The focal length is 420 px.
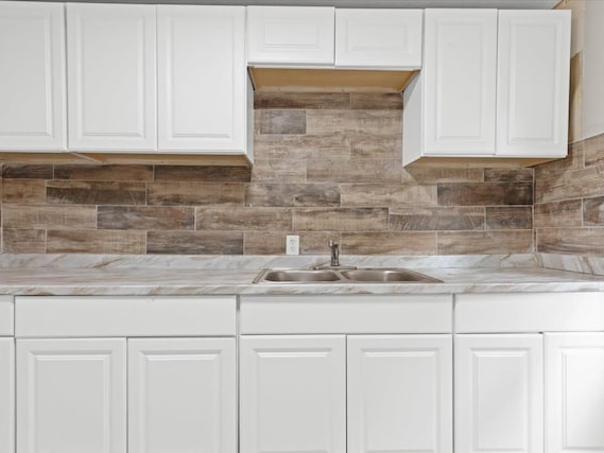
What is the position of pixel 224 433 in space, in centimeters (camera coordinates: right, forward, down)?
(-29, 158, 78)

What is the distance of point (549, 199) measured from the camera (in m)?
2.17

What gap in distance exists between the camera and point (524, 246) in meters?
2.29

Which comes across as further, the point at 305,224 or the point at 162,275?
the point at 305,224

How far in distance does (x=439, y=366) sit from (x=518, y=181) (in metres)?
1.23

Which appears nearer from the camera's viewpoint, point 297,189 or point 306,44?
point 306,44

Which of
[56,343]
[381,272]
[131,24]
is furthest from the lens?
[381,272]

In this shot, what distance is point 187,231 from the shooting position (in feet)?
7.31

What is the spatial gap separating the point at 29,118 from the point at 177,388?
132 centimetres

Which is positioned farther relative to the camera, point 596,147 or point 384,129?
point 384,129

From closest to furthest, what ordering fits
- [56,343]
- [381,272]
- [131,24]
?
[56,343] < [131,24] < [381,272]

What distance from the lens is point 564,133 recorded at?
1.92 meters

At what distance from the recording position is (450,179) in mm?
2281

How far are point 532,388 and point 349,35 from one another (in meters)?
1.65

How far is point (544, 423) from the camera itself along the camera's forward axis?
161cm

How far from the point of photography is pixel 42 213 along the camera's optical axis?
2203 mm

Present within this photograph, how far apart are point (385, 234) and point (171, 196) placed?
46.0 inches

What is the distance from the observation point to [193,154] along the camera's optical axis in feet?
6.25

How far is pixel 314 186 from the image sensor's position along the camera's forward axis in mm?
2257

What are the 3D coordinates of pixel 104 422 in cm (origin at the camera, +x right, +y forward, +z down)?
(-74, 155, 73)

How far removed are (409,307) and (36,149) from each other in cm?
172

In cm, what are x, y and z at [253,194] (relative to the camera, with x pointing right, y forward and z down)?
(-26, 224, -17)

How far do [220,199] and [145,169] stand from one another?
426 mm
